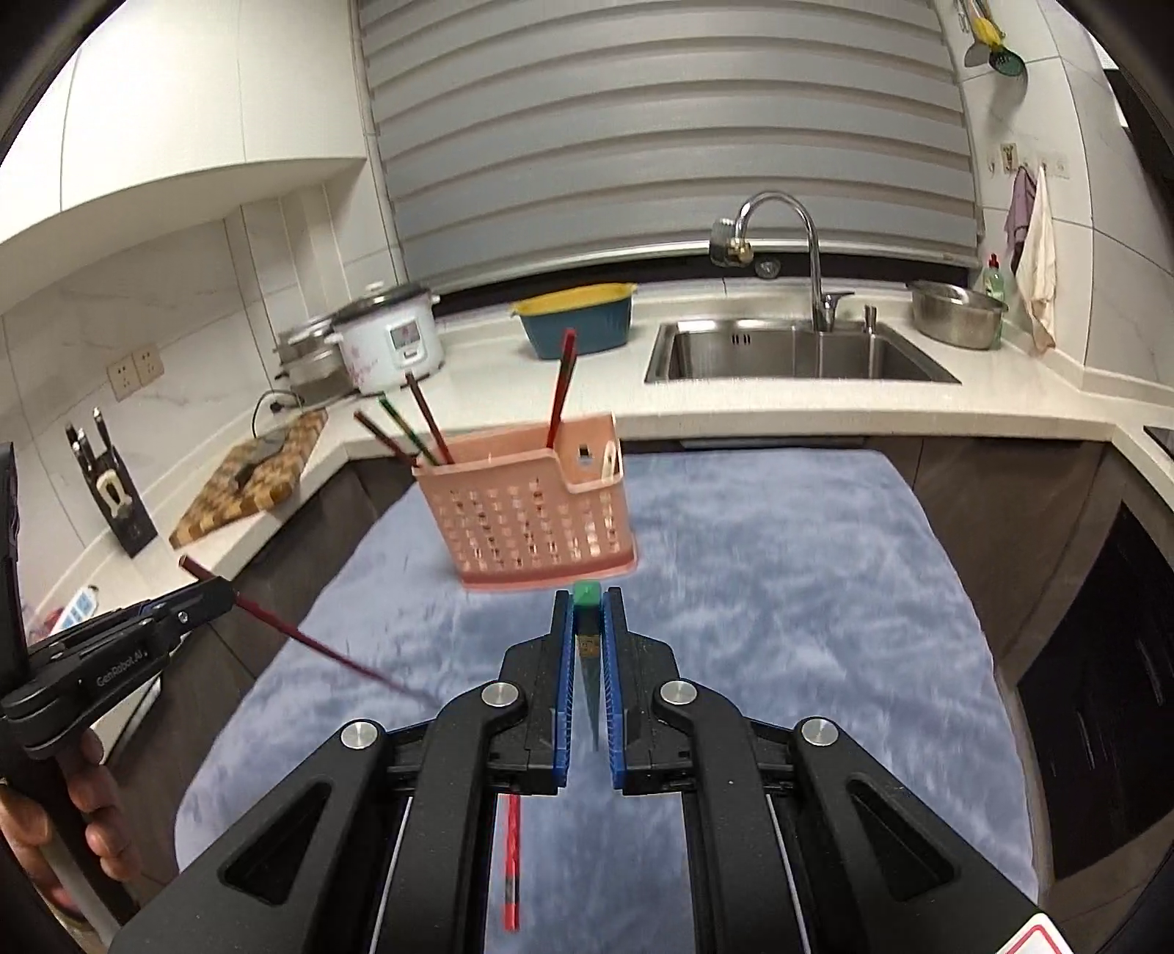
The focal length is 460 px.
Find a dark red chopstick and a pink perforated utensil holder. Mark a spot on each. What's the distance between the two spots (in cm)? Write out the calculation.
Dark red chopstick: pixel (552, 432), depth ~ 41.2 cm
Pink perforated utensil holder: pixel (523, 514), depth ~ 40.9 cm
Gap in the image plane ~ 7.9 cm
Depth gap = 41.2 - 40.9 = 0.3 cm
Straight-line distance = sqrt(gap in the image plane**2 + depth gap**2) = sqrt(7.9**2 + 0.3**2) = 7.9 cm
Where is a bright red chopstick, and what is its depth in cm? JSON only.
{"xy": [425, 697], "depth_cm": 34.6}
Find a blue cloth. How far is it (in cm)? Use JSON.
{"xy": [797, 581], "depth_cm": 37.7}
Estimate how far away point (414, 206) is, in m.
1.067
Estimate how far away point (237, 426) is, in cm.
101.8
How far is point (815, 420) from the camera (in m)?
0.580
